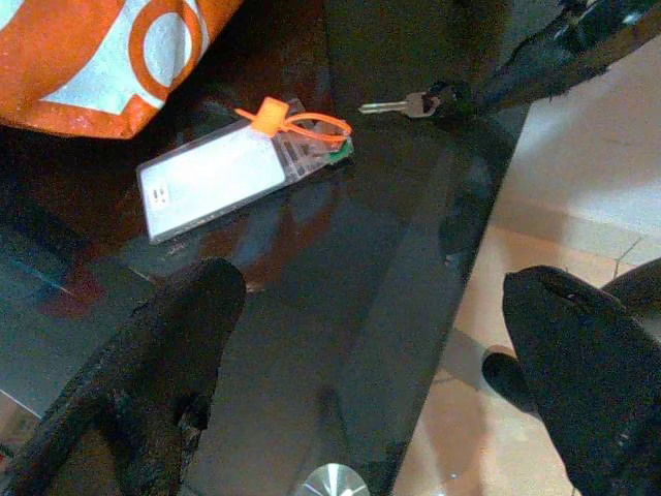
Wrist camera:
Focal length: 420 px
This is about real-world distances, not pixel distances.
Prompt: Distance, the point at (x=423, y=257) to the point at (x=554, y=290)?
Response: ~115 mm

Prompt: Distance, the point at (x=541, y=377) to the point at (x=99, y=395)?
Response: ~79 mm

Prompt: Distance, the point at (x=493, y=452) to the point at (x=115, y=78)?
Response: ~783 mm

Prompt: I'm trying to figure out if the point at (x=99, y=395) or the point at (x=554, y=290) is closer to the camera. Which?
Response: The point at (x=99, y=395) is closer.

Prompt: From the camera's point of view, which is nearer: the point at (x=541, y=377) or the point at (x=115, y=78)?
Response: Closer: the point at (x=541, y=377)

Prompt: What distance is the point at (x=493, y=452) from the camera at?
Response: The depth is 734 mm.

